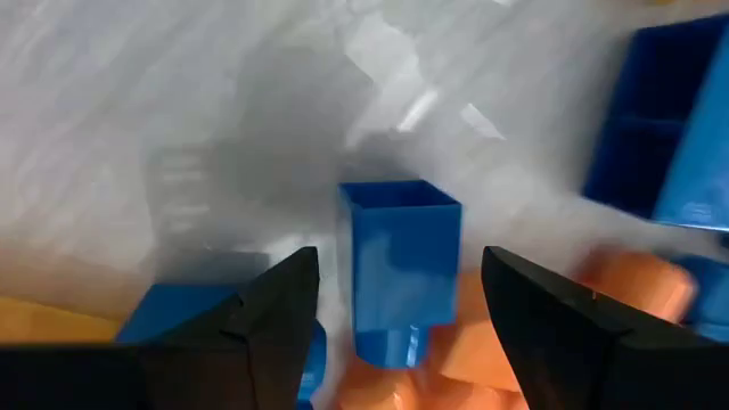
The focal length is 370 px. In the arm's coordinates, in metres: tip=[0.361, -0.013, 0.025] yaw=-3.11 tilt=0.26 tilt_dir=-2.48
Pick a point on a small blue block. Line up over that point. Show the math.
Small blue block: pixel (401, 298)
Spot straight below the gripper: (398, 266)
Error right in the picture ≈ 0.001 m
Error up in the picture ≈ -0.010 m
Picture right, in the arm's axes = (cos(yaw), sin(yaw)) = (cos(-3.11), sin(-3.11)) = (-1.000, -0.032)
Picture up, in the arm's axes = (-sin(yaw), cos(yaw)) = (0.032, -1.000)
Move = error right * picture right + error up * picture up = 0.001 * (-1.000, -0.032) + (-0.010) * (0.032, -1.000) = (-0.001, 0.010) m
Target = tip + move = (0.361, -0.013) + (-0.001, 0.010) = (0.360, -0.003) m
Distance to move = sqrt((-0.001)^2 + 0.010^2) = 0.010 m
Lined up already (within 0.02 m)? 0.010 < 0.02, so yes
